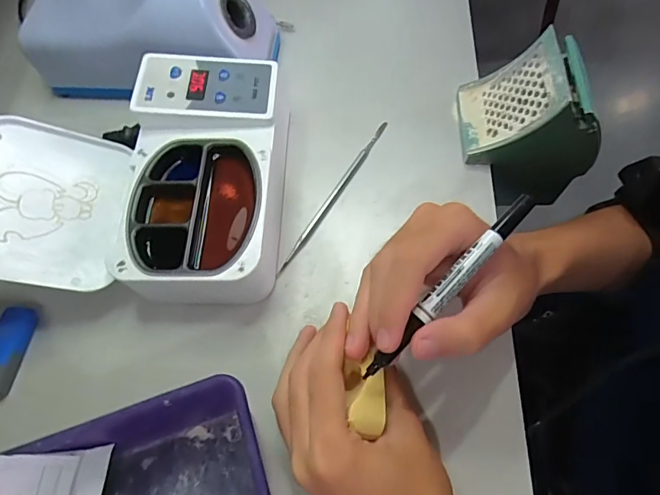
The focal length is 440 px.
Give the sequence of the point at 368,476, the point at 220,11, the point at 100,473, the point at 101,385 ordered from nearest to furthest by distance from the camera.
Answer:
the point at 368,476
the point at 100,473
the point at 101,385
the point at 220,11

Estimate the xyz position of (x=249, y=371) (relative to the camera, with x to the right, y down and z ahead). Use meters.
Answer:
(-0.058, 0.090, 0.321)

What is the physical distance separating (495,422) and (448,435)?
32 mm

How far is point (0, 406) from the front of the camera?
1.065 feet

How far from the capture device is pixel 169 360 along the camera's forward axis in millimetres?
330

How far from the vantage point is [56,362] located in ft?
1.112

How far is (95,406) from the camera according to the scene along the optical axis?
0.320 m

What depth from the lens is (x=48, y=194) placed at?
1.087ft

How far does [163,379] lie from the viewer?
0.325 meters

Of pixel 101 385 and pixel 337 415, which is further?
pixel 101 385

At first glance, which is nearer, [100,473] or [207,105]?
[100,473]

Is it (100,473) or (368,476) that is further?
(100,473)

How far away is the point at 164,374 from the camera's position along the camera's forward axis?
1.071ft

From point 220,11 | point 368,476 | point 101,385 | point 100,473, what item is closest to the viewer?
point 368,476

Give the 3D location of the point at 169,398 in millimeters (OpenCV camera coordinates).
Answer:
(-91, 85, 251)

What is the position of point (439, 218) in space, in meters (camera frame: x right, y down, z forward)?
(0.061, -0.016, 0.245)

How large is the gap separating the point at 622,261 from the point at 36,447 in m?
0.402

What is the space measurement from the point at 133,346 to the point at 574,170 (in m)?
0.390

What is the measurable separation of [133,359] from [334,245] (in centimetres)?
17.4

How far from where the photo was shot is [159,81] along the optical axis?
0.351 meters

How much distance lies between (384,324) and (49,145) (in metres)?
0.295

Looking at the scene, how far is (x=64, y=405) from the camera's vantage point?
32.4cm

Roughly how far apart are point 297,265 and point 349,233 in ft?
0.162
